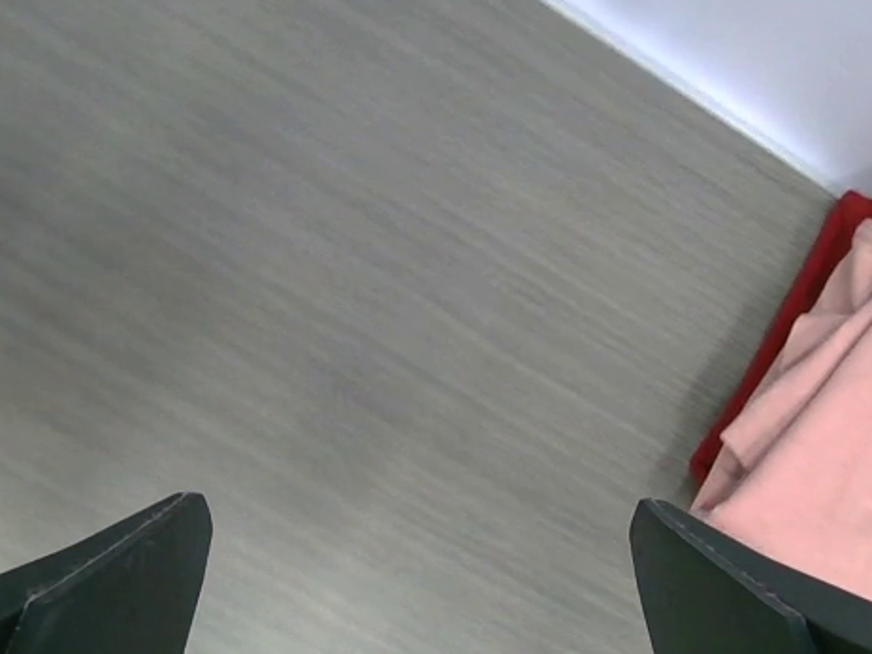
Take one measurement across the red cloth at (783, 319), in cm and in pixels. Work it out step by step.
True span ≈ 18.9 cm
Edges: (693, 453), (867, 198)
Span in the image = √((867 - 693)² + (453 - 198)²) = 309 px
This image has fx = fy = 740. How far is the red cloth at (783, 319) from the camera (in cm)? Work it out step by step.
Distance from the camera = focal length × true span / span in the image = 740 × 18.9 / 309 = 45.3 cm
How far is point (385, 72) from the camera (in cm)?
42.1
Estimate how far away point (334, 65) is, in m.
0.416
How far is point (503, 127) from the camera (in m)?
0.428
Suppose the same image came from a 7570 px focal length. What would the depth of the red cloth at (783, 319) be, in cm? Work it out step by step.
Distance from the camera = focal length × true span / span in the image = 7570 × 18.9 / 309 = 463.0 cm
